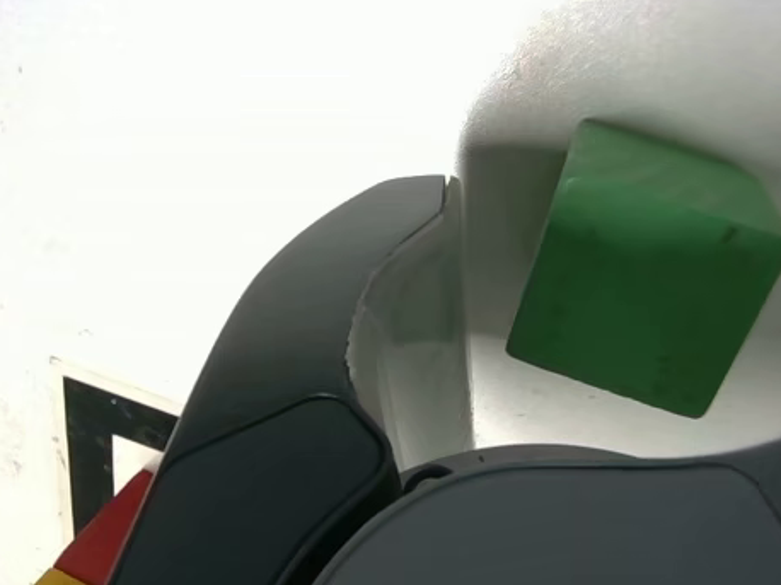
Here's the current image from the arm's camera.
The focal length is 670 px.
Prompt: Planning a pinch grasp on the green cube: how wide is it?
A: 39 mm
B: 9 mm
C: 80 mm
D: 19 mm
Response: A

